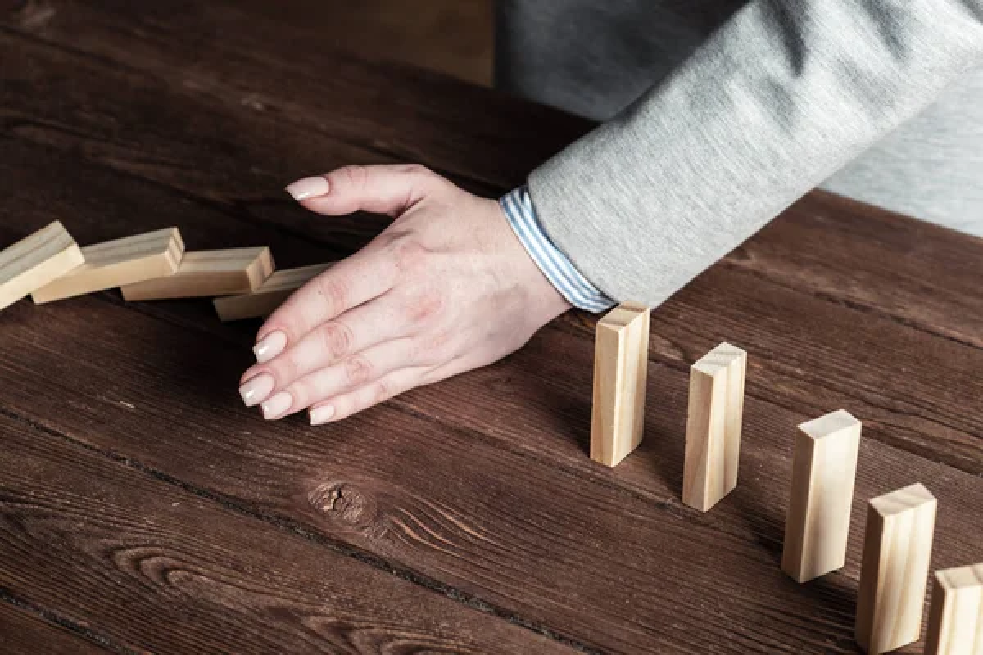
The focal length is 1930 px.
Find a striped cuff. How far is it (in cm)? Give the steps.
Pixel: (551, 254)
Edge pixels: (503, 195), (597, 311)
Span in pixels = √((597 − 503)² + (311 − 195)²) = 149 px
Actual span ≈ 7.4 cm
Distance = focal length × actual span / span in pixels = 1930 × 7.4 / 149 = 95.9 cm
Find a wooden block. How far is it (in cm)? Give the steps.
Pixel: (821, 496)
Edge pixels: (806, 580), (834, 411)
Span in pixels = √((834 − 806)² + (580 − 411)²) = 171 px
Actual span ≈ 7.1 cm
Distance = focal length × actual span / span in pixels = 1930 × 7.1 / 171 = 80.1 cm
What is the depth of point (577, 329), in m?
0.966
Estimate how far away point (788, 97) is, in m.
0.905
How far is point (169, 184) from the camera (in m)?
1.077
